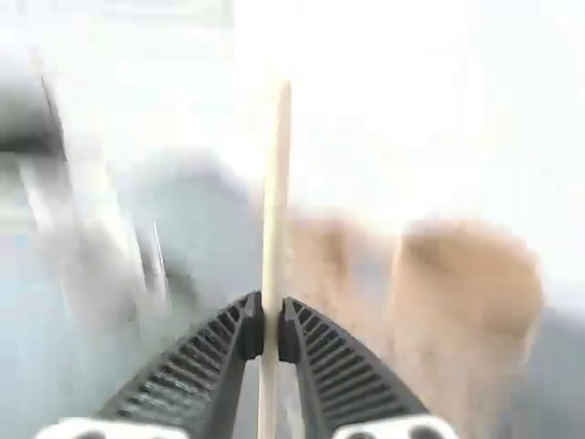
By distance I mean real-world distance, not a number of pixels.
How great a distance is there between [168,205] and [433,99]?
1.368 ft

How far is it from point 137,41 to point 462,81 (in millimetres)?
573

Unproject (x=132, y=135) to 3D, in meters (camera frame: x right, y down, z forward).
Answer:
(-0.309, -0.157, 0.828)

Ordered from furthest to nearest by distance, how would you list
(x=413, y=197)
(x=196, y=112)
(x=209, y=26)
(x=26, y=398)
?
(x=196, y=112), (x=209, y=26), (x=413, y=197), (x=26, y=398)

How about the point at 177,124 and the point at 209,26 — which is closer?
the point at 209,26

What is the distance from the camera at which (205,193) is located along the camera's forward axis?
695 mm

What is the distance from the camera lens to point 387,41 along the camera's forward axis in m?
0.494

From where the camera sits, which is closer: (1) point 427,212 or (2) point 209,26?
(1) point 427,212

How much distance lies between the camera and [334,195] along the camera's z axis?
24.56 inches

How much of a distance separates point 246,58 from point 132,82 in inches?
10.50

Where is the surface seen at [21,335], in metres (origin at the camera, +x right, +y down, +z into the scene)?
(-0.277, 0.125, 0.434)

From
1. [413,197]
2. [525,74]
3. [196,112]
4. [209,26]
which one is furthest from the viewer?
[196,112]

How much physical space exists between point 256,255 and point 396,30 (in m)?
0.324

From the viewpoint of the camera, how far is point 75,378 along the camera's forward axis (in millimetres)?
385

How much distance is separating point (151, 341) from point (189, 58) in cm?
48.6

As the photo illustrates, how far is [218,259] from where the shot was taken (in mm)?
548

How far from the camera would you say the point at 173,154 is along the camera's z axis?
81.7 cm

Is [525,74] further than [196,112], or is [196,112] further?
[196,112]

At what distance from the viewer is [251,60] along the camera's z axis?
638 millimetres

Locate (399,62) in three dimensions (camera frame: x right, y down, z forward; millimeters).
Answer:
(133, -180, 493)

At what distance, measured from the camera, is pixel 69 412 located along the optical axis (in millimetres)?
352

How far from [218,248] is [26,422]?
0.937 feet

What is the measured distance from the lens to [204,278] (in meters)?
0.516
